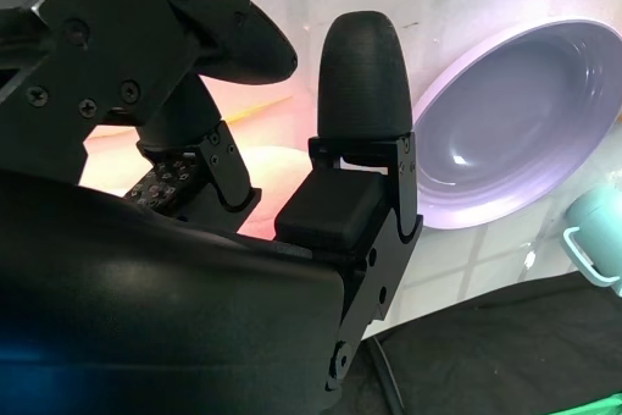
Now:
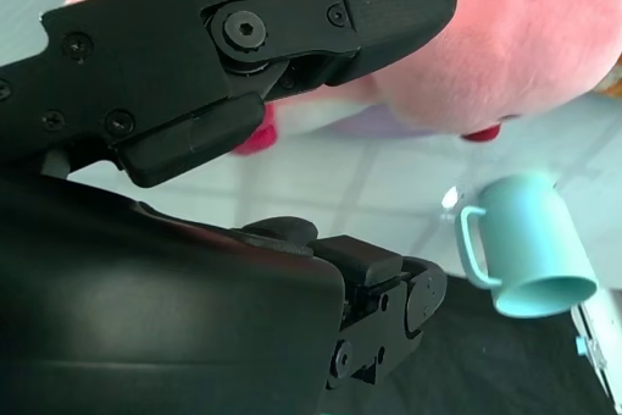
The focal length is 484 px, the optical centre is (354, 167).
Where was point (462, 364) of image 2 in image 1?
[569, 339]
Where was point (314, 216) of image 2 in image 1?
[450, 280]
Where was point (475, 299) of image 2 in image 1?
[554, 280]
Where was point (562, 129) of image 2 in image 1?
[613, 151]
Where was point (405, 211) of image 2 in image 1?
[512, 249]
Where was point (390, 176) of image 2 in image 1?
[499, 231]
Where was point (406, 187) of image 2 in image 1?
[511, 233]
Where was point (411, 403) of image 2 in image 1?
[545, 390]
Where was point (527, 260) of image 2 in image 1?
out of view
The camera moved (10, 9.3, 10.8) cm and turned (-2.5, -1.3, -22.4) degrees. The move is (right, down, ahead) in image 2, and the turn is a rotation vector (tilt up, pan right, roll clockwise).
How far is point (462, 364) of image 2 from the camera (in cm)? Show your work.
Match in image 1: (569, 339)
Lens distortion: small
Corrected for the turn = (569, 339) rotated by (2.5, 1.3, 22.4) degrees = (501, 387)
Parallax in x = 501 - 462 = 39 px
Pixels from centre = 501 - 354 = 147 px
Depth = (focal length * move right - pixels from centre * move ahead) / parallax = (484 * 10 - 147 * 10.8) / 39 = (4840 - 1587.6) / 39 = 3252.4 / 39 = 83.4 cm
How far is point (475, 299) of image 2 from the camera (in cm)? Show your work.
Match in image 1: (554, 280)
Lens distortion: small
Corrected for the turn = (554, 280) rotated by (2.5, 1.3, 22.4) degrees = (510, 329)
Parallax in x = 510 - 475 = 35 px
Pixels from centre = 510 - 354 = 156 px
Depth = (focal length * move right - pixels from centre * move ahead) / parallax = (484 * 10 - 156 * 10.8) / 35 = (4840 - 1684.8) / 35 = 3155.2 / 35 = 90.1 cm
